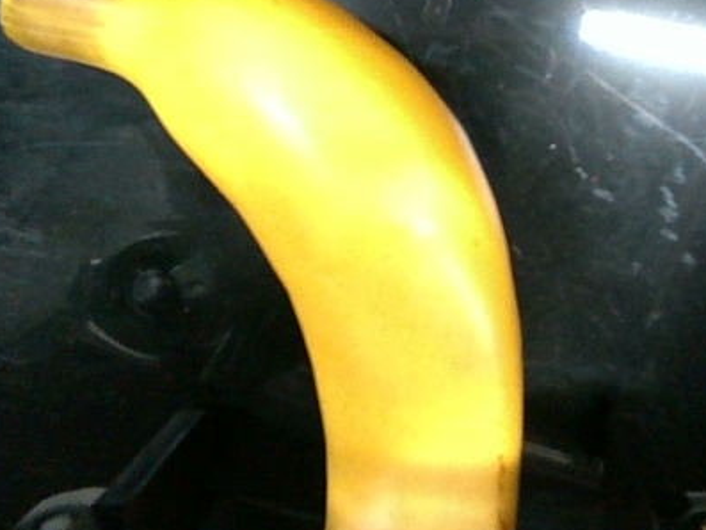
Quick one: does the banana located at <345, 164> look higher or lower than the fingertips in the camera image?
higher
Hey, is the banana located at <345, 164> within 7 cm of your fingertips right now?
no
